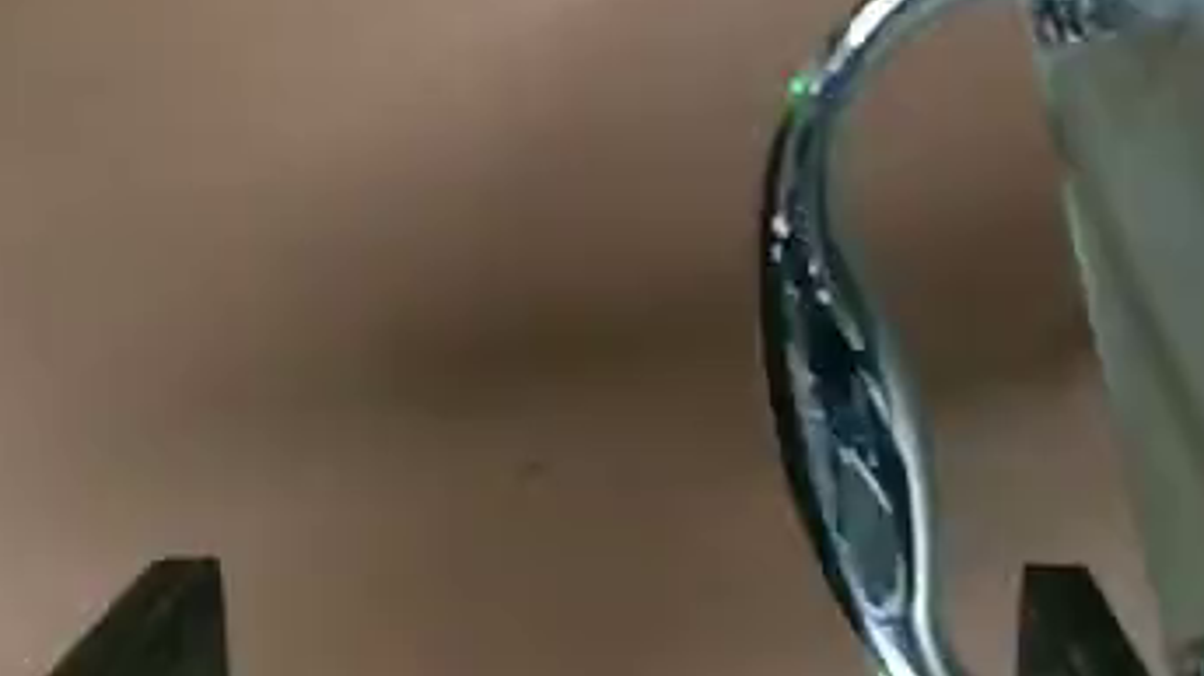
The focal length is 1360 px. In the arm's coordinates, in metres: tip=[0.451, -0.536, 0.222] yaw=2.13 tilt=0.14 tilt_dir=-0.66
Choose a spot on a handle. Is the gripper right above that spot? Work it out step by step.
Handle: at (841, 373)
Going straight down, the gripper lands at: (794, 190)
Error right in the image ≈ 0.022 m
Error up in the image ≈ 0.019 m (as if seen from straight overhead; perspective puts the point's pixel below the landing spot)
Image right, in the arm's axes = (cos(yaw), sin(yaw)) = (cos(2.13), sin(2.13)) = (-0.531, 0.848)
Image up, in the arm's axes = (-sin(yaw), cos(yaw)) = (-0.848, -0.531)
Move = error right · image right + error up · image up = 0.022 · (-0.531, 0.848) + 0.019 · (-0.848, -0.531) = (-0.028, 0.009) m
Goal = tip + move = (0.451, -0.536) + (-0.028, 0.009) = (0.423, -0.527) m
Distance to move = √((-0.028)² + 0.009²) = 0.029 m
Lined up (within 0.02 m)? 0.029 ≥ 0.02, so no
